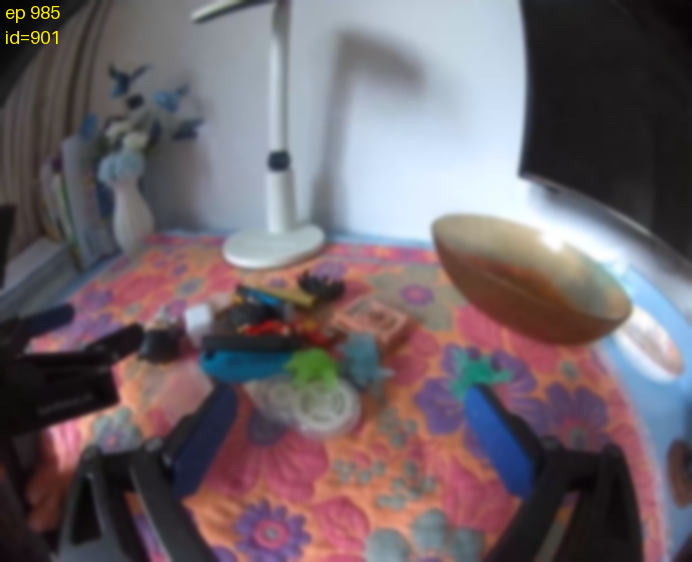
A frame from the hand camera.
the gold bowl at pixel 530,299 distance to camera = 166 mm.
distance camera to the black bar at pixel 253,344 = 192 mm.
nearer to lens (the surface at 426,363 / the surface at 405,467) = The surface at 405,467.
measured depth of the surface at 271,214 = 408 mm.
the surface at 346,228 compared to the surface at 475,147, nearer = The surface at 475,147.
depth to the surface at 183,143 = 443 mm.
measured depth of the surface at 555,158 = 272 mm.
